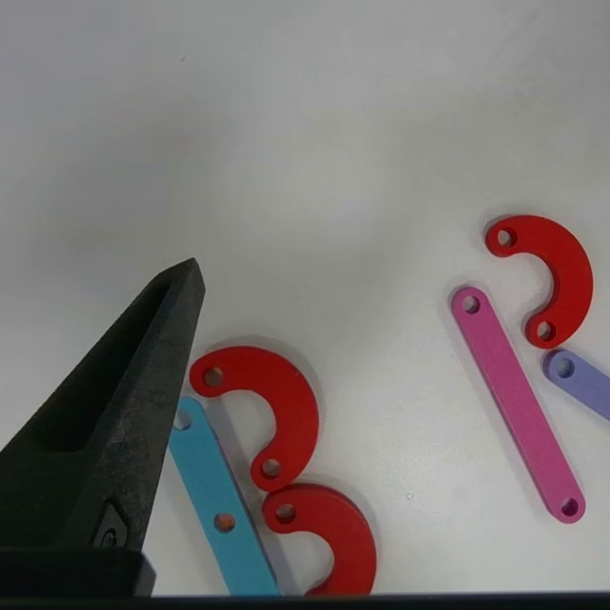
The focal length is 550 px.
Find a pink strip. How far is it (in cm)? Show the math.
Location: (470, 306)
Edges: (461, 288), (574, 521)
Size in pixels = sqrt((574 - 461)^2 + (521 - 288)^2) = 259 px
Physical size: about 13.2 cm
Depth = focal length * physical size / size in pixels = 550 * 13.2 / 259 = 28.0 cm
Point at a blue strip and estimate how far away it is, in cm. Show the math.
Location: (191, 443)
Edges: (195, 511), (238, 492)
Size in pixels = sqrt((238 - 195)^2 + (511 - 492)^2) = 47 px
Physical size: about 2.1 cm
Depth = focal length * physical size / size in pixels = 550 * 2.1 / 47 = 24.6 cm
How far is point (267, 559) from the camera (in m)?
0.256
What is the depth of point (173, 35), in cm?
26.1
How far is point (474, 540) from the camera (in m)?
0.272
